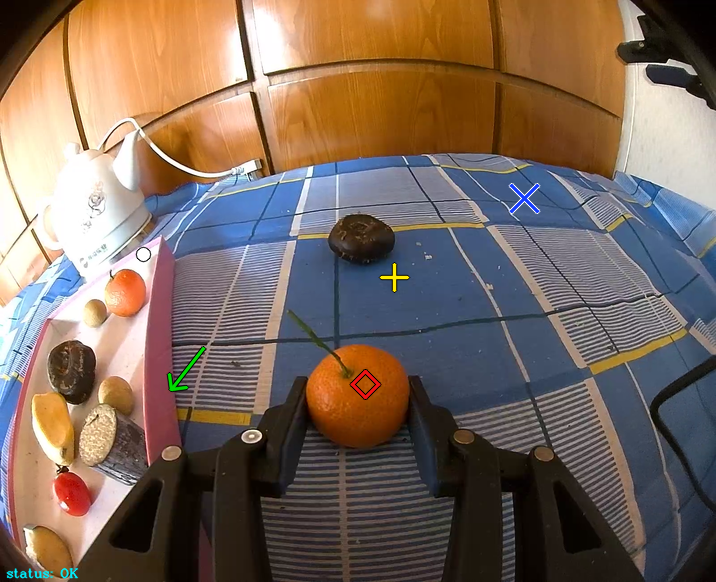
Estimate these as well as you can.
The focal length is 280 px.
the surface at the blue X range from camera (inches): 10.1
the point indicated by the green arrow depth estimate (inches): 4.7
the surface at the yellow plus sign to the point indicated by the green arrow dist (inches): 5.9
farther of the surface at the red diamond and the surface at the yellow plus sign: surface at the yellow plus sign
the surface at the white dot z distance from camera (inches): 7.7
